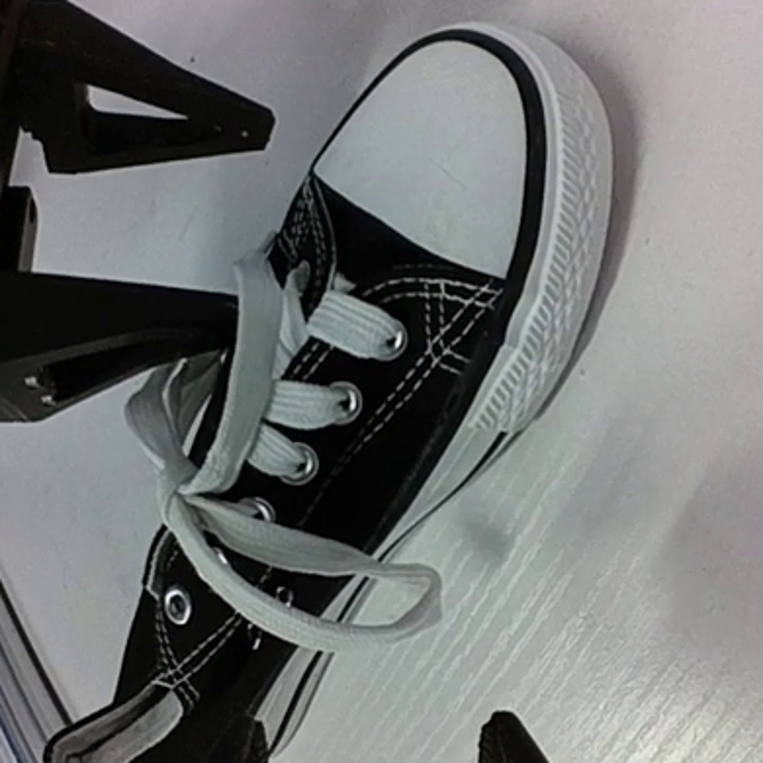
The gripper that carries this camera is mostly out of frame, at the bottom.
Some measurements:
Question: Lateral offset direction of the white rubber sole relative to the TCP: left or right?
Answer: right

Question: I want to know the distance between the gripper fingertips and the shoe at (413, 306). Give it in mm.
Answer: 82

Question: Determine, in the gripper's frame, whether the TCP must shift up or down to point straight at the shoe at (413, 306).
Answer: up

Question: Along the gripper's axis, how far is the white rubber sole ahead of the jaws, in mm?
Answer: 69

